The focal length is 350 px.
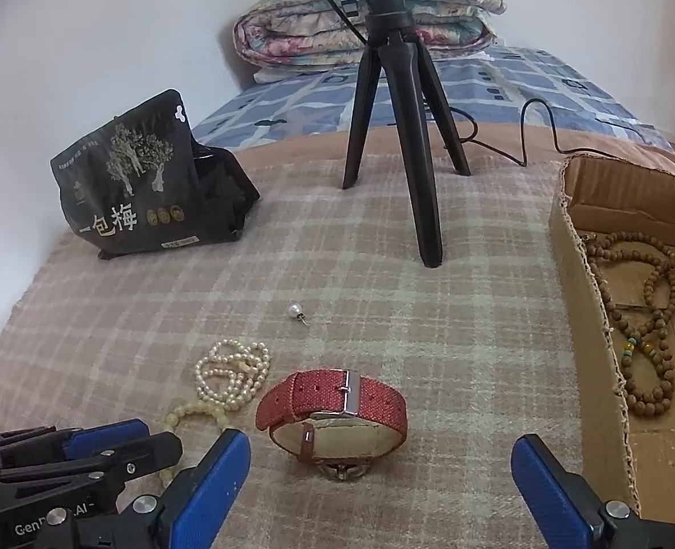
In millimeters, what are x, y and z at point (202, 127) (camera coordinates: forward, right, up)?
(779, -338, 372)

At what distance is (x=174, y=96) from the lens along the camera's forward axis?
22.5 centimetres

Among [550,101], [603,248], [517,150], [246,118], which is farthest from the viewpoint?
[246,118]

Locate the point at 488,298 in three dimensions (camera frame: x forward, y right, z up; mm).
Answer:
(200, 91, -13)

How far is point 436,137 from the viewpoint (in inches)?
14.87

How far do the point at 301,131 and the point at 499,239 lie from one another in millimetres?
373

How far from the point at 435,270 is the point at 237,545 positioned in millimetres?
201

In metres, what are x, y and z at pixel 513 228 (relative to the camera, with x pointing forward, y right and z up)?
(0.242, 0.131, 0.039)

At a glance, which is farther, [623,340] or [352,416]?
[623,340]

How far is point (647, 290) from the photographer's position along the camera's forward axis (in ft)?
0.51

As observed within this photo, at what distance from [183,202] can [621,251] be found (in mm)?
340

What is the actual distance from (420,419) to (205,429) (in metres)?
0.12

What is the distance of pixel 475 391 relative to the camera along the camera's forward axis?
158mm

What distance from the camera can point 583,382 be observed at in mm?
131

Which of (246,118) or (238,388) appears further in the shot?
(246,118)

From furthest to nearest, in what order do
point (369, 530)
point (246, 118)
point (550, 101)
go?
point (246, 118) > point (550, 101) > point (369, 530)

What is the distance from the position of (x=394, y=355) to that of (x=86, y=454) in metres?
0.19

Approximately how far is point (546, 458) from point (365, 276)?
17.1 centimetres

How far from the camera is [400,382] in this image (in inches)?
6.80

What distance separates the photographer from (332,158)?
38.1 centimetres

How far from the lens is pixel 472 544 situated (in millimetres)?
106

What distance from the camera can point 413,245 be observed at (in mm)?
250

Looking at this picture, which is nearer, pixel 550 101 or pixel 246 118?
pixel 550 101
